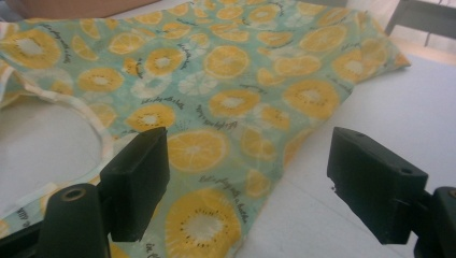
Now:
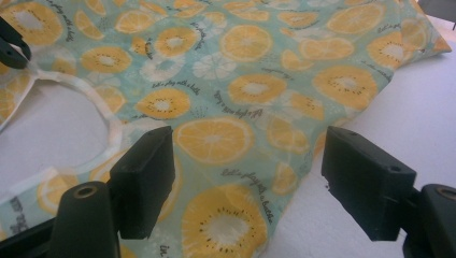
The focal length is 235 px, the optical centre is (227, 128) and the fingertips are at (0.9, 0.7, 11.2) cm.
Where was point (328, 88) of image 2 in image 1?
[295, 101]
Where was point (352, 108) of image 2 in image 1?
[315, 118]
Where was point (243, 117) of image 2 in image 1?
[221, 129]
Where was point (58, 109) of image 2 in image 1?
[55, 127]
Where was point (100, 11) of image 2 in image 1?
[95, 35]
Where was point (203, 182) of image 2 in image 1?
[183, 188]
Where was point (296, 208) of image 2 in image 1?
[270, 209]
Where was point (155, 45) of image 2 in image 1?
[145, 65]
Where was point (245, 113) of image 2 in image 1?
[223, 125]
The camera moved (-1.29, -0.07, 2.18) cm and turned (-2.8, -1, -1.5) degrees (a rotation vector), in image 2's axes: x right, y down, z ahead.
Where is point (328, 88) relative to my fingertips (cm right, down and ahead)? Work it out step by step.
Match in image 1: (295, 101)
Lens distortion: small
With the camera's turn undone = (295, 101) rotated by (2.8, 1, 1.5) degrees = (301, 91)
Parallax in x = 301 − 328 = -27 px
Pixels from centre = 301 − 227 = 74 px
Depth = (focal length × move right − pixels from centre × move ahead) ÷ parallax = (235 × (-1.29) − 74 × 2.18) ÷ (-27) = (-303.15 − 161.32) ÷ (-27) = -464.47 ÷ (-27) = 17.2 cm
Right of the camera = (x − centre x) × depth ÷ focal length = (328 − 227) × 17.2 ÷ 235 = 7.4 cm
Down from the camera = (y − centre y) × depth ÷ focal length = (88 − 128) × 17.2 ÷ 235 = -2.9 cm
From the fingertips = (right, down, depth) − fingertips = (7.4, -2.9, 17.2) − (0.9, 0.7, 11.2) = (6.5, -3.6, 6.0) cm
Between the fingers? no
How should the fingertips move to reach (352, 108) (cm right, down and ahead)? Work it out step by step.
Match in image 1: (315, 118)
Lens distortion: small
With the camera's turn undone = (315, 118) rotated by (2.8, 1, 1.5) degrees = (320, 109)
Parallax in x = 320 − 352 = -32 px
Pixels from centre = 320 − 227 = 93 px
Depth = (focal length × move right − pixels from centre × move ahead) ÷ parallax = (235 × (-1.29) − 93 × 2.18) ÷ (-32) = (-303.15 − 202.74) ÷ (-32) = -505.89 ÷ (-32) = 15.8 cm
Right of the camera = (x − centre x) × depth ÷ focal length = (352 − 227) × 15.8 ÷ 235 = 8.4 cm
Down from the camera = (y − centre y) × depth ÷ focal length = (108 − 128) × 15.8 ÷ 235 = -1.3 cm
From the fingertips = (right, down, depth) − fingertips = (8.4, -1.3, 15.8) − (0.9, 0.7, 11.2) = (7.5, -2.0, 4.6) cm
Between the fingers? no
